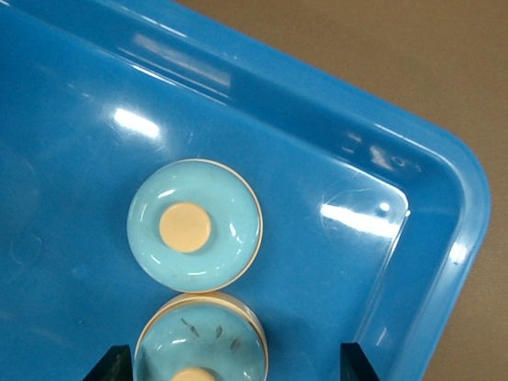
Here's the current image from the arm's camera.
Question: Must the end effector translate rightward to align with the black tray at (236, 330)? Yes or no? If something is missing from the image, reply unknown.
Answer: unknown

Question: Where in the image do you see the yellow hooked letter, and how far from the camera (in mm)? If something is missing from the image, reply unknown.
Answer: unknown

Question: Can you see the glossy tray? Yes or no?
Answer: Yes

